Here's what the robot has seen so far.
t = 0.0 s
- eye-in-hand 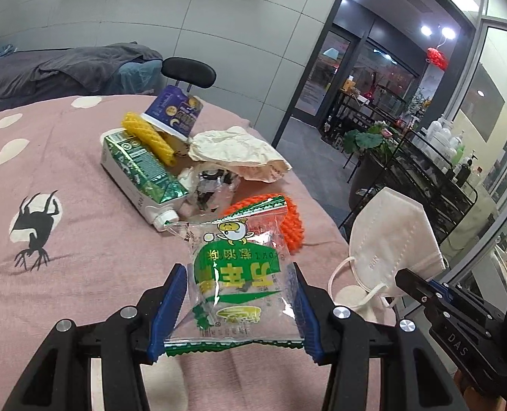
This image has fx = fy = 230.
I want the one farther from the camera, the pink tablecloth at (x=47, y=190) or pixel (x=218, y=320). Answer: the pink tablecloth at (x=47, y=190)
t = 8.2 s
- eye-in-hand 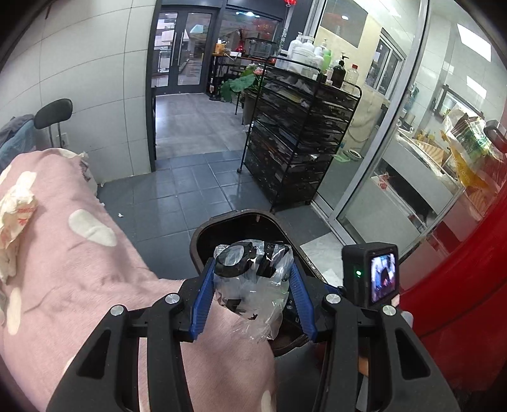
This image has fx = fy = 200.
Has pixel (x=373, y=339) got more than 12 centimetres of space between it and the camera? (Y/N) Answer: N
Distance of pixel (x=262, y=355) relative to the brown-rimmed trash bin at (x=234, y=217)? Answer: about 31.6 centimetres
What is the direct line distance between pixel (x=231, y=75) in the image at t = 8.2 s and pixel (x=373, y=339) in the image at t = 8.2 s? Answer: about 436.9 centimetres
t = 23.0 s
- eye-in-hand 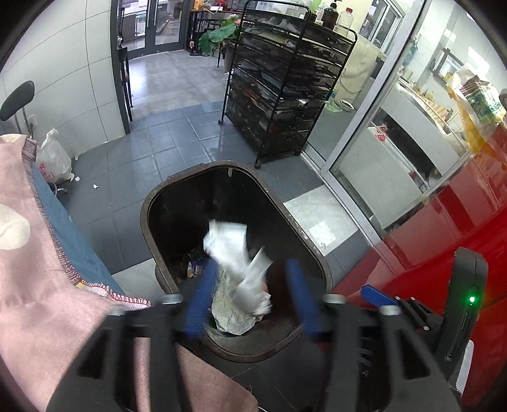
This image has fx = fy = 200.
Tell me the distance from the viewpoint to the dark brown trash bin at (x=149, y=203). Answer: about 26.3 centimetres
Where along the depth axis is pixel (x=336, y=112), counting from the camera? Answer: about 172.4 centimetres
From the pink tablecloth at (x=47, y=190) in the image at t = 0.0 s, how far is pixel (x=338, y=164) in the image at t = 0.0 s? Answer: about 336.5 centimetres
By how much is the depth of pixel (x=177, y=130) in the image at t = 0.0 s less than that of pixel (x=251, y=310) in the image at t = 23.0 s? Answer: 9.5 centimetres
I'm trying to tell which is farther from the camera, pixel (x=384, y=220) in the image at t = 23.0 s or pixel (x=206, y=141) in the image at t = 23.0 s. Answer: pixel (x=206, y=141) in the image at t = 23.0 s
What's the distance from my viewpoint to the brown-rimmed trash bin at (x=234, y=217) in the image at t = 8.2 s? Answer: about 43.5 centimetres
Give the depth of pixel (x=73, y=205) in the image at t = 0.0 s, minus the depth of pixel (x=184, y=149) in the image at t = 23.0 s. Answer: -85.4 centimetres
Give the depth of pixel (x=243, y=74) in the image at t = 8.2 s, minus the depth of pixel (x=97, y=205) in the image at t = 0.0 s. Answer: 154.7 centimetres
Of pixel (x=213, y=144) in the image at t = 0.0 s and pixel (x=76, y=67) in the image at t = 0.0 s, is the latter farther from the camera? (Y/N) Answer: Y
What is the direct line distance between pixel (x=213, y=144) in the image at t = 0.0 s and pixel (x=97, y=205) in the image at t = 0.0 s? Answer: about 17.0 centimetres
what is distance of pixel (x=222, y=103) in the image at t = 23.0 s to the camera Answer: about 138.5 centimetres
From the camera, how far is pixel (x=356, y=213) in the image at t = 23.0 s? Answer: about 101.3 centimetres
